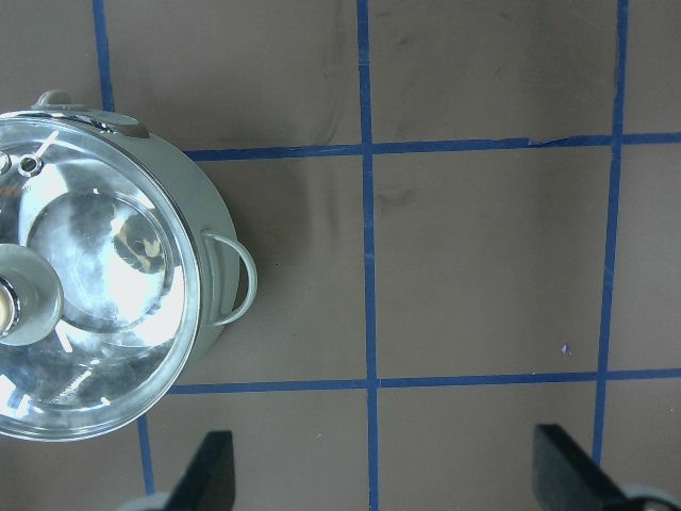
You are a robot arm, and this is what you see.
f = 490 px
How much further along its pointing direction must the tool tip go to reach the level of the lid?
24.6 cm

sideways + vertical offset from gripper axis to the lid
Left 21.6 cm; up 1.7 cm

